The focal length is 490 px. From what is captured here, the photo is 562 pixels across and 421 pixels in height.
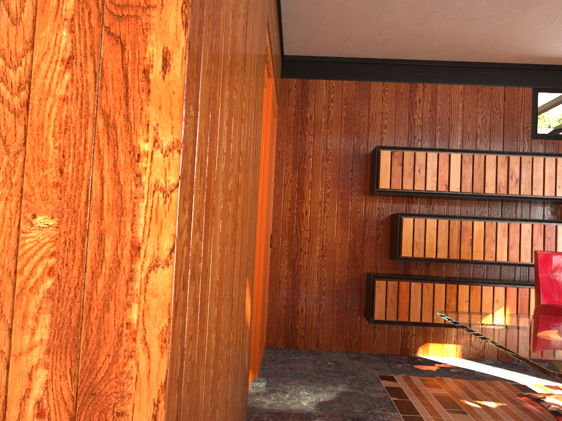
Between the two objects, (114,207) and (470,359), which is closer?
(114,207)

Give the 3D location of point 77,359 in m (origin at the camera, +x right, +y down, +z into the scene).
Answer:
(-0.34, 0.25, 0.82)

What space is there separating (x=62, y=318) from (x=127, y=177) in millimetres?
261

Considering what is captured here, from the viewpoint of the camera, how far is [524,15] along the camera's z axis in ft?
11.1

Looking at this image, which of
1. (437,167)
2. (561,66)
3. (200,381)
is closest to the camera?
(200,381)

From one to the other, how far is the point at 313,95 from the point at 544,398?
2894mm

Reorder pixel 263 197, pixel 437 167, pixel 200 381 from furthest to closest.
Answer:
pixel 437 167 → pixel 263 197 → pixel 200 381

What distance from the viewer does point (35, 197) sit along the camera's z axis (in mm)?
836

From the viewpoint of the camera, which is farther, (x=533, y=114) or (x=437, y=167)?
(x=533, y=114)

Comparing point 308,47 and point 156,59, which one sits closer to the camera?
point 156,59

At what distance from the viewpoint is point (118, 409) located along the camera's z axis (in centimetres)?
81

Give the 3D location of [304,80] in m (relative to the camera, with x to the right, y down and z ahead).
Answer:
(0.21, -1.16, 4.33)

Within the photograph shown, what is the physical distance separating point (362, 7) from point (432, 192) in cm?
155

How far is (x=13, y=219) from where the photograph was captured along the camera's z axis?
32.9 inches

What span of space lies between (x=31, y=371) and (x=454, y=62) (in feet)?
14.0

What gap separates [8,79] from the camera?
0.85 meters

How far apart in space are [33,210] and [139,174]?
0.19 metres

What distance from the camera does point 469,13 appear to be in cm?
339

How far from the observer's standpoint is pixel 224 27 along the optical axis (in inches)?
47.9

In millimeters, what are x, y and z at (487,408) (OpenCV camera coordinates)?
(1231, 1179, 2899)

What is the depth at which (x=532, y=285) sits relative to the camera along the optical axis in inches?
153

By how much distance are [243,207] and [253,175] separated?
0.39 meters

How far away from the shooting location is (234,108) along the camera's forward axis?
1.46 meters
